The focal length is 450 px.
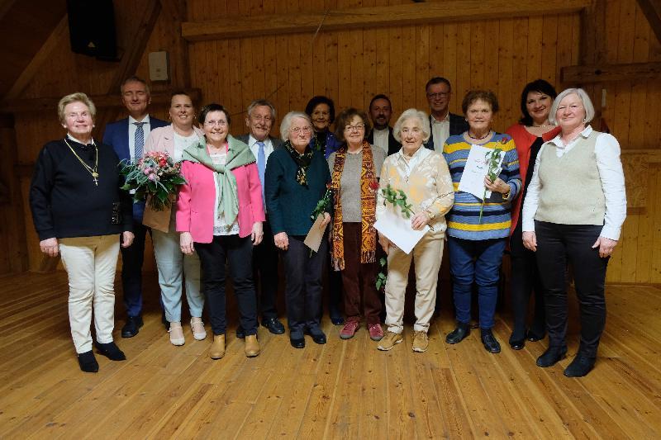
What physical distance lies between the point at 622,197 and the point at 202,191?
2228 mm

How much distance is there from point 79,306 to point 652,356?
343 cm

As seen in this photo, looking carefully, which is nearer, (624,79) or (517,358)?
(517,358)

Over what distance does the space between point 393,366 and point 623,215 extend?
1440mm

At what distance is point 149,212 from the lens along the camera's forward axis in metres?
2.81

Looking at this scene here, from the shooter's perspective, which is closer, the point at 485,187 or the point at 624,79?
the point at 485,187

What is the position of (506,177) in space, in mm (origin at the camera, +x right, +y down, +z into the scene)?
(1043, -255, 2645)

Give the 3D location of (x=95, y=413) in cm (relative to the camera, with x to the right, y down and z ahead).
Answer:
(-113, 93, 214)

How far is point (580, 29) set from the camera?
4.27 m

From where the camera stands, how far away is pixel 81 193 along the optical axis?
2.47 metres

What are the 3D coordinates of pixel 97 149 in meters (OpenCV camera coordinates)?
(-1.35, -0.41, 2.57)

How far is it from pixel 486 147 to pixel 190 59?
3.62 meters

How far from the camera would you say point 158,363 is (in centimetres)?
269

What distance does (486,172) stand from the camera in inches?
102

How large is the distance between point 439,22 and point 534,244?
9.45ft

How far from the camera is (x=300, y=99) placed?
4.76 meters

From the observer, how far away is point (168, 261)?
9.61 ft

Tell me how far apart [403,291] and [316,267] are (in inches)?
22.7

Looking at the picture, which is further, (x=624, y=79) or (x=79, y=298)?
(x=624, y=79)

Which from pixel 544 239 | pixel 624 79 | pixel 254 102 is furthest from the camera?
pixel 624 79

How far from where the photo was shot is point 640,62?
163 inches

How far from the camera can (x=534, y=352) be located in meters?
2.74

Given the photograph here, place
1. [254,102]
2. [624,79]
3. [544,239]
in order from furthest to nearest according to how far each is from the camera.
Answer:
1. [624,79]
2. [254,102]
3. [544,239]
